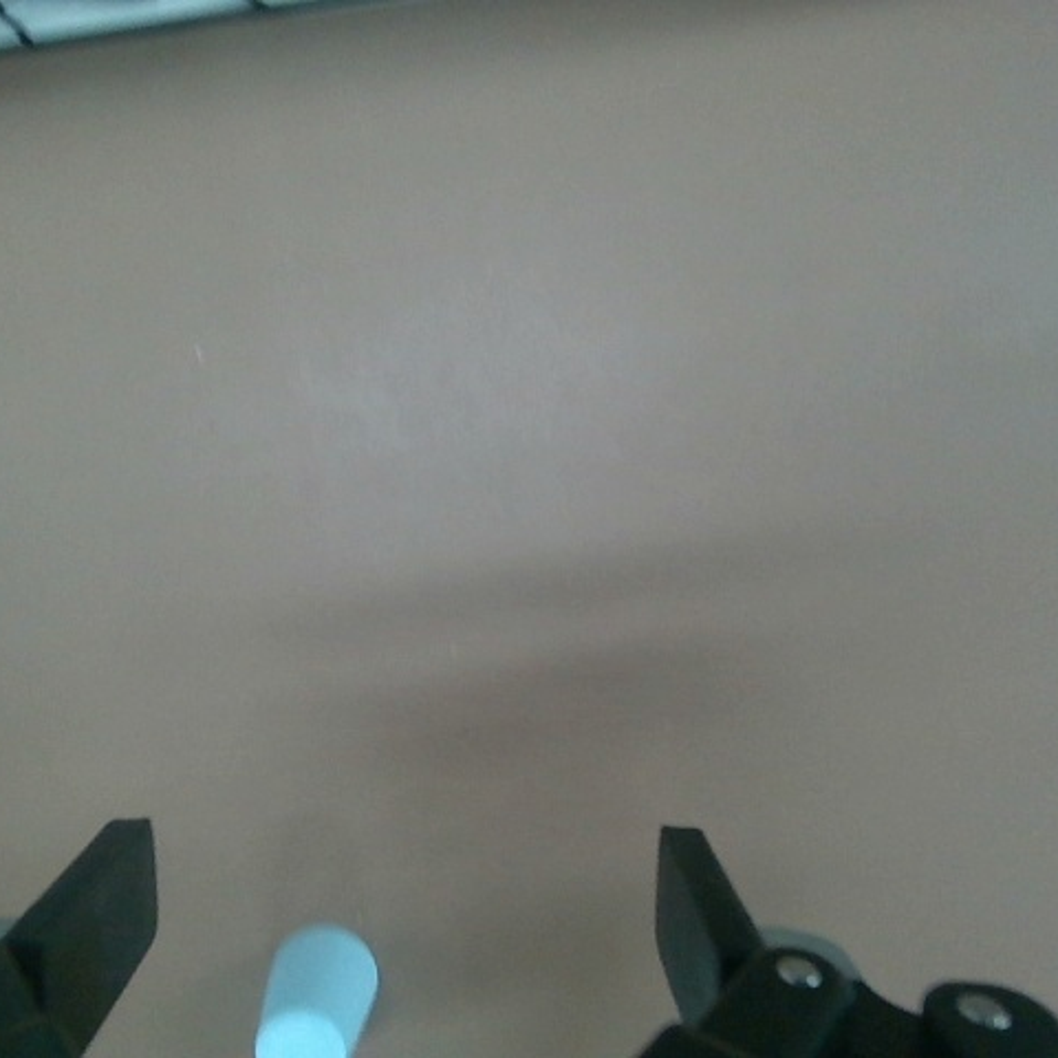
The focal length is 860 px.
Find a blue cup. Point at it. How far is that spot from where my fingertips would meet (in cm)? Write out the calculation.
Where the fingertips would meet: at (414, 843), depth ≈ 16.4 cm
Blue cup: at (311, 997), depth ≈ 53.5 cm
Ahead = object depth − fingertip depth = 53.5 − 16.4 = 37.1 cm
Right of the fingertips ≈ -9.0 cm
Down from the fingertips ≈ 23.4 cm
Straight-line distance = √(ahead² + right² + down²) = √(37.1² + (-9.0)² + 23.4²) = 44.8 cm
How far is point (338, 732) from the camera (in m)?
0.585
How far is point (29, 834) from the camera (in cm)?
59.3
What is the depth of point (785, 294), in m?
0.561
